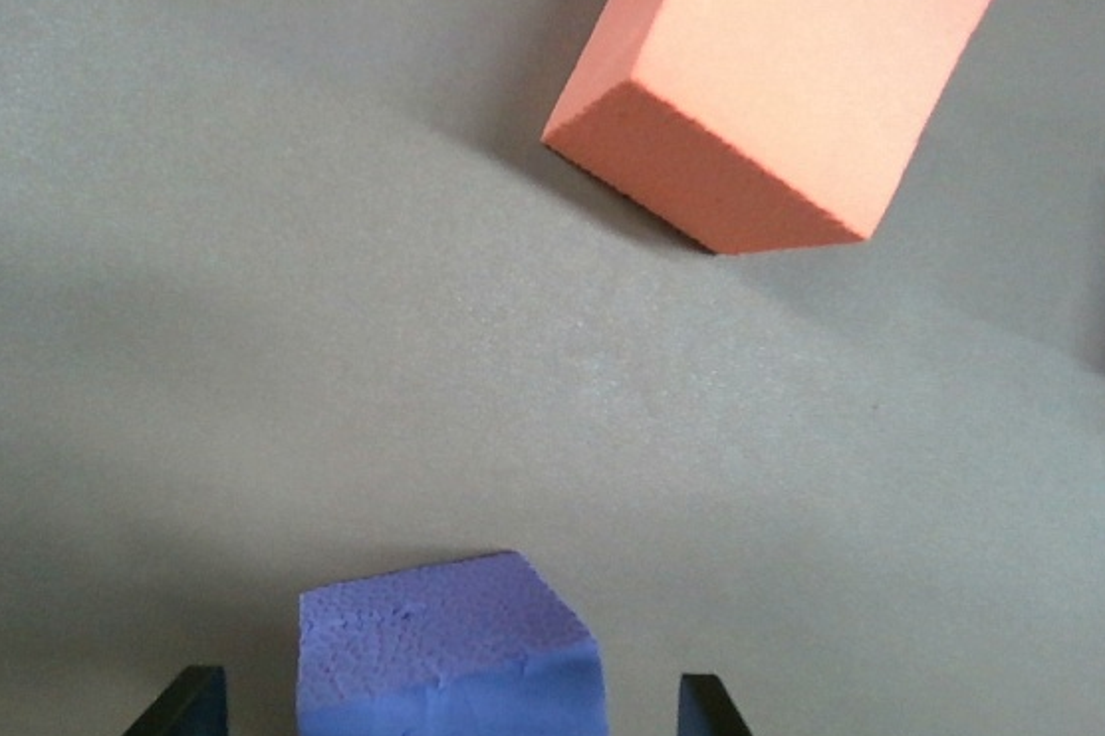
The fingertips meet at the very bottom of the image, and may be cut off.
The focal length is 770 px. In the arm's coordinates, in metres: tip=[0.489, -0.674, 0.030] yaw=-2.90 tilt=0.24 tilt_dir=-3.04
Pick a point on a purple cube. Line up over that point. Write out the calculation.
Purple cube: pixel (435, 631)
Going straight down, the gripper lands at: (453, 711)
Offset right in the image: about -0.004 m
Offset up in the image: about 0.021 m
Image right, in the arm's axes = (cos(yaw), sin(yaw)) = (cos(-2.90), sin(-2.90)) = (-0.971, -0.239)
Image up, in the arm's axes = (-sin(yaw), cos(yaw)) = (0.239, -0.971)
Move = offset right * image right + offset up * image up = -0.004 * (-0.971, -0.239) + 0.021 * (0.239, -0.971) = (0.009, -0.019) m
Target = tip + move = (0.489, -0.674) + (0.009, -0.019) = (0.498, -0.693) m
Distance to move = sqrt(0.009^2 + (-0.019)^2) = 0.021 m
Lined up to begin with (within 0.02 m)? 0.021 >= 0.02, so no
